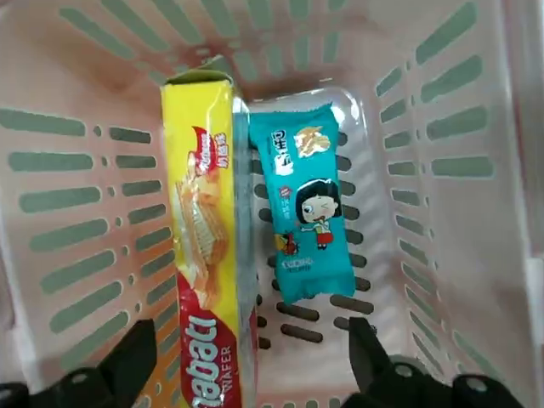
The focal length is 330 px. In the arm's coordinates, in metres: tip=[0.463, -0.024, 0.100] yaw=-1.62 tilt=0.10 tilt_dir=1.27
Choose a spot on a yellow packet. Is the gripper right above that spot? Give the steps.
Yellow packet: at (205, 256)
Where the gripper would land: (274, 265)
Error right in the picture ≈ -0.024 m
Error up in the picture ≈ 0.031 m
Picture right, in the arm's axes = (cos(yaw), sin(yaw)) = (cos(-1.62), sin(-1.62)) = (-0.049, -0.999)
Picture up, in the arm's axes = (-sin(yaw), cos(yaw)) = (0.999, -0.049)
Move = error right × picture right + error up × picture up = -0.024 × (-0.049, -0.999) + 0.031 × (0.999, -0.049) = (0.032, 0.022) m
Target = tip + move = (0.463, -0.024) + (0.032, 0.022) = (0.495, -0.002) m
Distance to move = √(0.032² + 0.022²) = 0.039 m
Lined up (within 0.02 m)? 0.039 ≥ 0.02, so no
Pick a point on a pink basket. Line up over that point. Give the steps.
Pink basket: at (77, 111)
Where the gripper would land: (274, 265)
Error right in the picture ≈ -0.088 m
Error up in the picture ≈ 0.101 m
Picture right, in the arm's axes = (cos(yaw), sin(yaw)) = (cos(-1.62), sin(-1.62)) = (-0.049, -0.999)
Picture up, in the arm's axes = (-sin(yaw), cos(yaw)) = (0.999, -0.049)
Move = error right × picture right + error up × picture up = -0.088 × (-0.049, -0.999) + 0.101 × (0.999, -0.049) = (0.105, 0.083) m
Target = tip + move = (0.463, -0.024) + (0.105, 0.083) = (0.568, 0.059) m
Distance to move = √(0.105² + 0.083²) = 0.134 m
Already lined up (within 0.02 m)? 0.134 ≥ 0.02, so no
